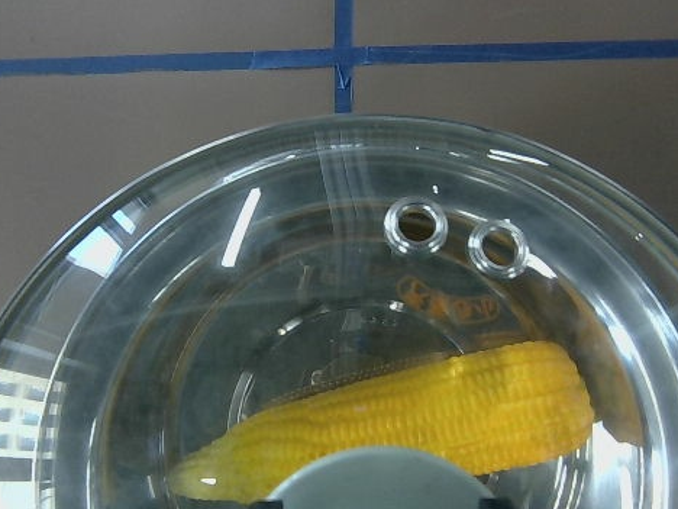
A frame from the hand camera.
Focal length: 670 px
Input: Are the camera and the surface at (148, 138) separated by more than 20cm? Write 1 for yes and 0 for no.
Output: 1
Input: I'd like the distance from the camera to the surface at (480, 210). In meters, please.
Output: 0.226m.
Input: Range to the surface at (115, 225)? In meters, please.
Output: 0.209m.
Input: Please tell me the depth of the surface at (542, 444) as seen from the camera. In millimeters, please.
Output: 266mm.
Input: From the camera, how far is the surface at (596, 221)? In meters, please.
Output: 0.209m.
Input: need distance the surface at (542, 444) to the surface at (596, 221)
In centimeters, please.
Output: 10.3cm.
